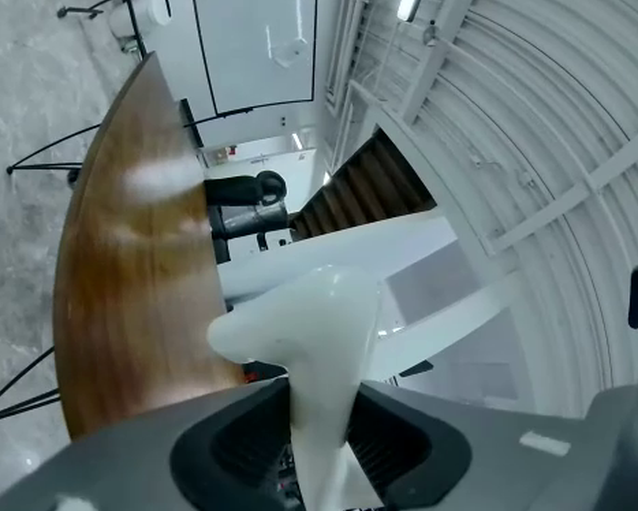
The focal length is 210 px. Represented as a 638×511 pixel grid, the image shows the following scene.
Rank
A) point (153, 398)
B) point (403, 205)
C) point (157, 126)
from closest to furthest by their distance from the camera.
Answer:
point (153, 398) < point (157, 126) < point (403, 205)

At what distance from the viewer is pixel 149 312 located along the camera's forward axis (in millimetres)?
247

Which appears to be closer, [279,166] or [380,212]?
[380,212]

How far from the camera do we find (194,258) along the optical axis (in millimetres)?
526

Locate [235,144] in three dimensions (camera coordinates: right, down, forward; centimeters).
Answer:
(-141.0, -194.5, 324.5)

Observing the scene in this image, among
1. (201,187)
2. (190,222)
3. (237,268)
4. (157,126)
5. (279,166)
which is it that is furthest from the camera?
(279,166)

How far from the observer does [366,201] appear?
265.5 centimetres

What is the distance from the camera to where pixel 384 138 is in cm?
244.9

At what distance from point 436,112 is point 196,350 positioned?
8.571 feet

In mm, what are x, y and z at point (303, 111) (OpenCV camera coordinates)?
(-242, -2422, 3140)

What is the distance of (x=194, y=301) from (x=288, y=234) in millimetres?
1861

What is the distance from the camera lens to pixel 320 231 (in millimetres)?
3252

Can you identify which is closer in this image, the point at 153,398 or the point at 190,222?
the point at 153,398

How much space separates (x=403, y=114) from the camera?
195.1cm

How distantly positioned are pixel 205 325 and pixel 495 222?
221.9cm

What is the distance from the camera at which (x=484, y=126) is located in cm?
135.7

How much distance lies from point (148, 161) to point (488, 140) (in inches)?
86.90

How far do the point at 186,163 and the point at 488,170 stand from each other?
7.043 feet

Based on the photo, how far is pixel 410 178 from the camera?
7.279ft

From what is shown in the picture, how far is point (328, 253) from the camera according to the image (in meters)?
1.65

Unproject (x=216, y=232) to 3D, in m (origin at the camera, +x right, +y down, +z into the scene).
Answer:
(-1.152, -0.273, 2.195)

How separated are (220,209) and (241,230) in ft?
1.24

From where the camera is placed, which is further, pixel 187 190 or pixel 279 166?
pixel 279 166
